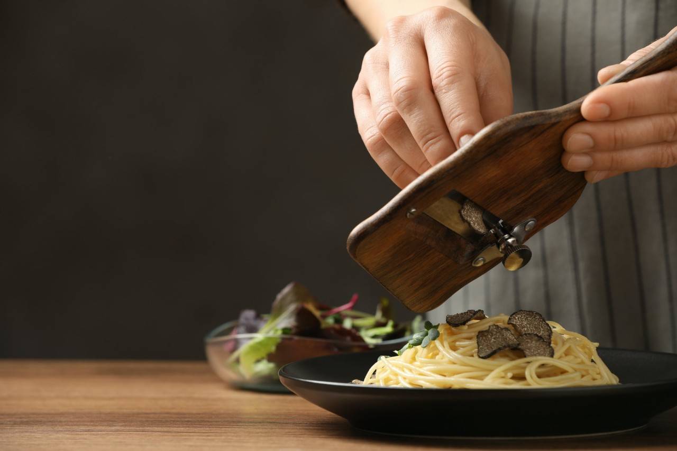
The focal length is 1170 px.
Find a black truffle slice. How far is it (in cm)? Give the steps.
Pixel: (531, 324)
Edges: (510, 315), (551, 334)
Size in the image = √((551 − 510)² + (334 − 315)²) = 45 px
True size ≈ 2.7 cm
Depth = focal length × true size / size in the image = 1170 × 2.7 / 45 = 70.2 cm
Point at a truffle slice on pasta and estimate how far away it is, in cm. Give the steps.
Pixel: (464, 318)
Edges: (447, 322), (483, 313)
Size in the image = √((483 − 447)² + (322 − 313)²) = 37 px
True size ≈ 2.3 cm
Depth = focal length × true size / size in the image = 1170 × 2.3 / 37 = 72.7 cm
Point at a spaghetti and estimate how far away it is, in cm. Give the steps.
Pixel: (492, 369)
Edges: (370, 368), (602, 361)
Size in the image = √((602 − 370)² + (368 − 361)²) = 232 px
True size ≈ 13.8 cm
Depth = focal length × true size / size in the image = 1170 × 13.8 / 232 = 69.6 cm
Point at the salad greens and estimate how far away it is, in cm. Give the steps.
Pixel: (307, 324)
Edges: (232, 350), (418, 316)
Size in the image = √((418 − 232)² + (350 − 316)²) = 189 px
True size ≈ 14.5 cm
Depth = focal length × true size / size in the image = 1170 × 14.5 / 189 = 89.8 cm
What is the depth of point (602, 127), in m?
0.655
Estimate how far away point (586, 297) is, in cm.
99.4
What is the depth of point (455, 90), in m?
0.678
